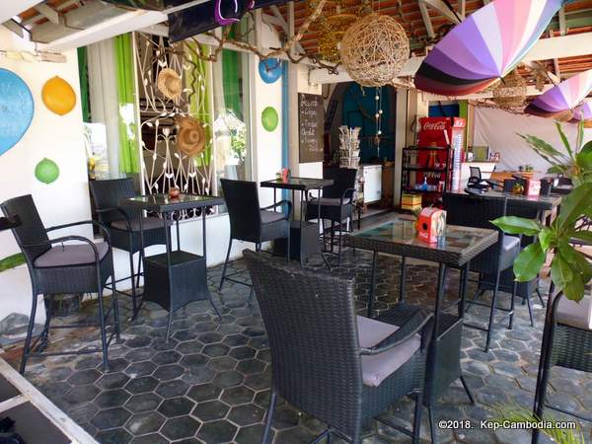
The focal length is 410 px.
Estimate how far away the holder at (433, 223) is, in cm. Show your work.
Edges: (431, 206), (431, 243)
Actual span ≈ 18.0 cm
Apparent span = 243 - 206 = 37 px
Depth = focal length * actual span / apparent span = 410 * 18.0 / 37 = 199.5 cm
